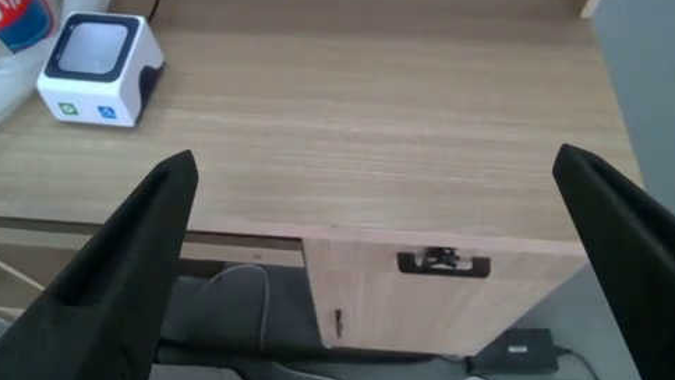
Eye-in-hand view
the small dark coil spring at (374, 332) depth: Can't see any small dark coil spring
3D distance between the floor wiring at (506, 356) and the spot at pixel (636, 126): 0.88 m
